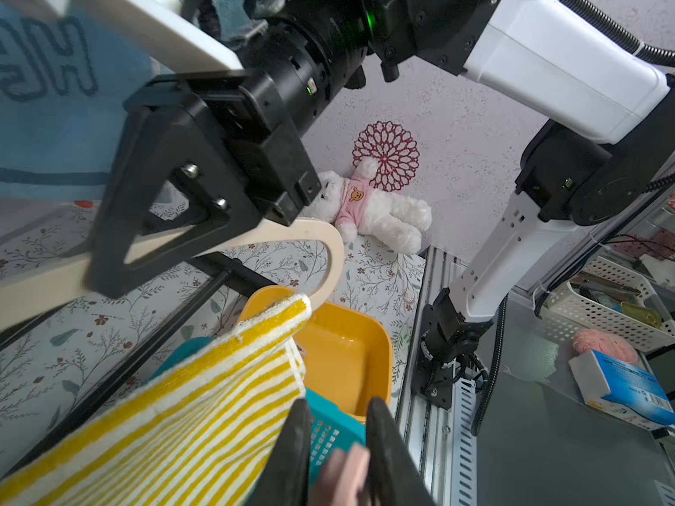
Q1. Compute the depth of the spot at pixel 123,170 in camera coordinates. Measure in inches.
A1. Approximately 4.6 inches.

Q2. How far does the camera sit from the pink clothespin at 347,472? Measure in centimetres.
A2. 7.0 centimetres or so.

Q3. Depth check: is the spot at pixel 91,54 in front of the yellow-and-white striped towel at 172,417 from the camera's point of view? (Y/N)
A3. N

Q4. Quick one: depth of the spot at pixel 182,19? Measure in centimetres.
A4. I'd estimate 11.7 centimetres.

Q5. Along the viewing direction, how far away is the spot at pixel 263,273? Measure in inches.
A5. Depth: 23.1 inches.

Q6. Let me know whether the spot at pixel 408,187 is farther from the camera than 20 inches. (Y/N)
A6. Y

